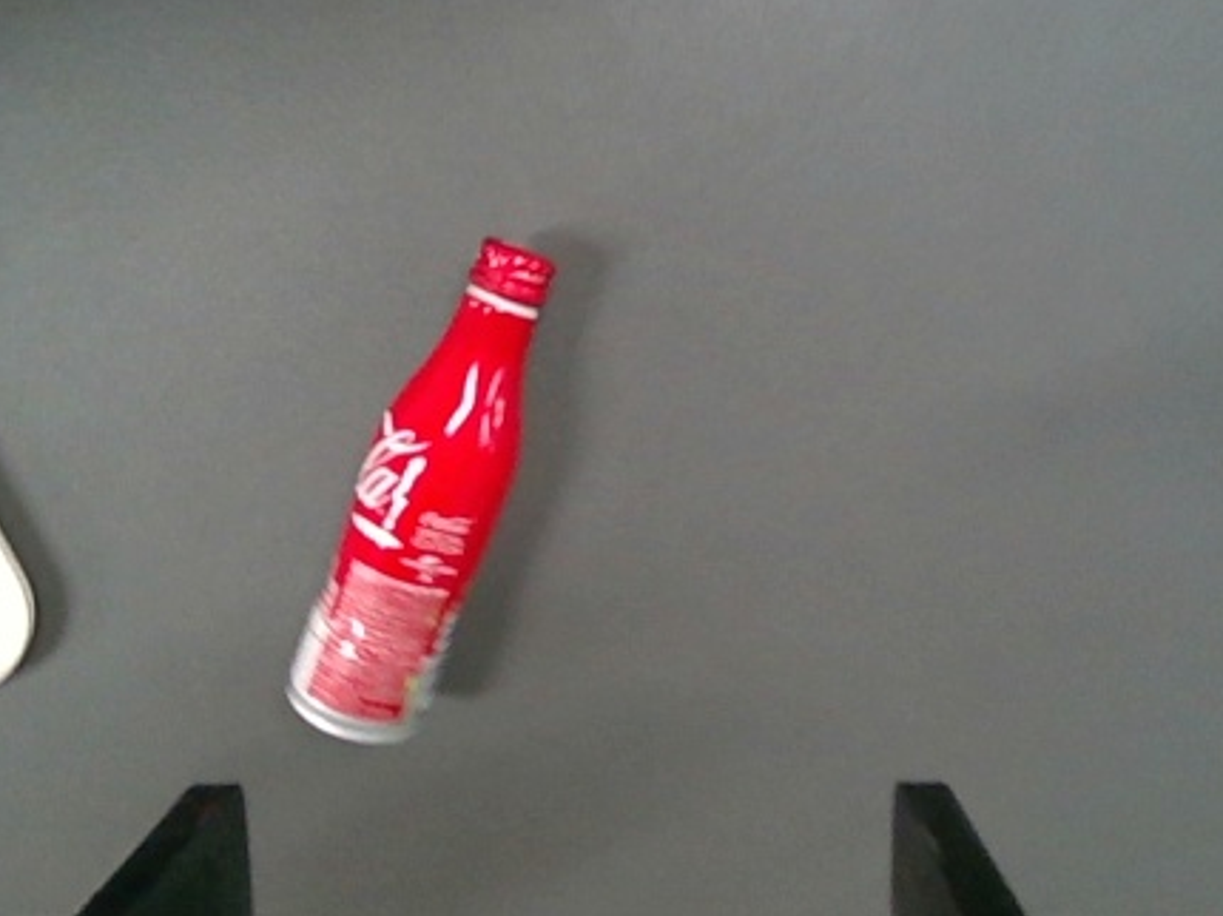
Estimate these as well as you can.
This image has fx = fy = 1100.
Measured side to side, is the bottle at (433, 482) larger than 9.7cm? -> No.
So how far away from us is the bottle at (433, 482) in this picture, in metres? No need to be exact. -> Approx. 0.37m.
